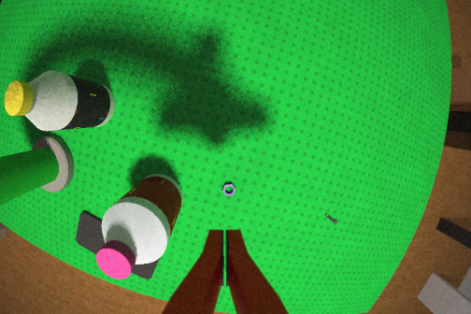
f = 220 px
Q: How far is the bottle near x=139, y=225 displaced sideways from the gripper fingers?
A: left: 7.2 centimetres
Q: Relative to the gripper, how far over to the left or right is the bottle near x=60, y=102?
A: left: 15.3 centimetres
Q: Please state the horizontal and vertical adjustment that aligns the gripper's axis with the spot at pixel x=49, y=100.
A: left: 15.8 centimetres / up: 9.3 centimetres
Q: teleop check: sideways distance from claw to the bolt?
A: right: 16.9 centimetres
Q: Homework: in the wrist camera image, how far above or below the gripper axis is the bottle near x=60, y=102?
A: up: 9.1 centimetres
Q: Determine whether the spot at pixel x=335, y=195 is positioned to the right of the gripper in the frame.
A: yes
